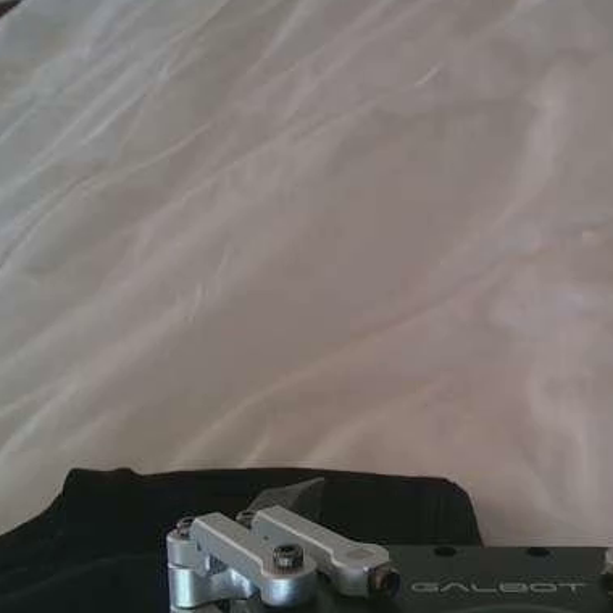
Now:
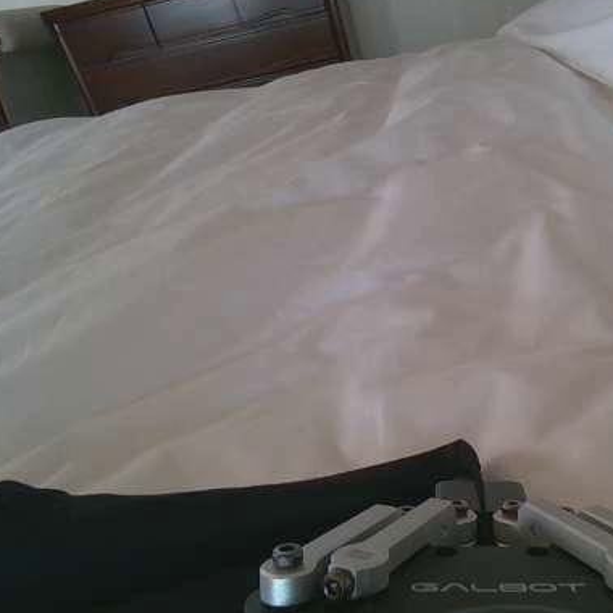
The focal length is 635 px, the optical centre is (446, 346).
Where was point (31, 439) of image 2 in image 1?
[224, 400]
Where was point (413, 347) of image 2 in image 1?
[602, 340]
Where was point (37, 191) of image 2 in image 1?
[153, 54]
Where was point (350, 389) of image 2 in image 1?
[539, 386]
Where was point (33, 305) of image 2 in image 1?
[188, 225]
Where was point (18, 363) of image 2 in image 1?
[191, 304]
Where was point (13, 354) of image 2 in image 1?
[184, 290]
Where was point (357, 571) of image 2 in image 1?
moved
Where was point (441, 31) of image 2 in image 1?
out of view
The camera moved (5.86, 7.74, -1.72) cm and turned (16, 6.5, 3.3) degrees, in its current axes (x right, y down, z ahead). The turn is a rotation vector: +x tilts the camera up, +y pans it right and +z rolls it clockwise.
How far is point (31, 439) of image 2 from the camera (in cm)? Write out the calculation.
Match in image 1: (224, 400)
Lens distortion: small
Corrected for the turn = (224, 400) rotated by (-16, -6.5, -3.3) degrees = (129, 613)
Shift in y = 613 - 439 = 174 px
Pixels from centre = 613 - 346 = 267 px
Depth = (focal length * move down - pixels from centre * move ahead) / shift = (635 * 7.74 - 267 * (-1.72)) / 174 = (4914.9 - (-459.24)) / 174 = 5374.14 / 174 = 30.9 cm
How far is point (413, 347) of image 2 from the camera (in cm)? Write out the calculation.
Match in image 1: (602, 340)
Lens distortion: small
Corrected for the turn = (602, 340) rotated by (-16, -6.5, -3.3) degrees = (536, 513)
Shift in y = 513 - 347 = 166 px
Pixels from centre = 513 - 346 = 167 px
Depth = (focal length * move down - pixels from centre * move ahead) / shift = (635 * 7.74 - 167 * (-1.72)) / 166 = (4914.9 - (-287.24)) / 166 = 5202.14 / 166 = 31.3 cm
